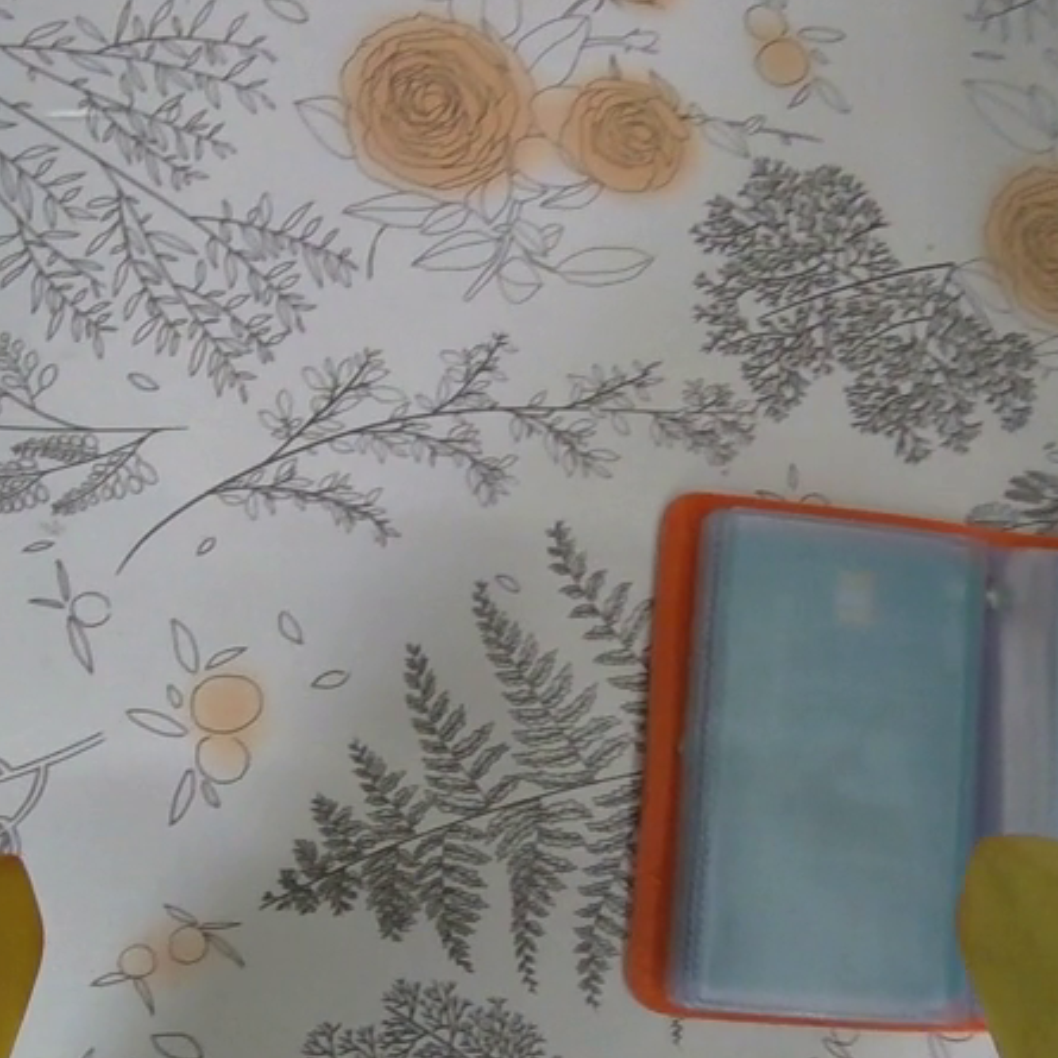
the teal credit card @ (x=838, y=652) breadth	0.06 m
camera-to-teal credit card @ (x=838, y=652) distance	0.18 m
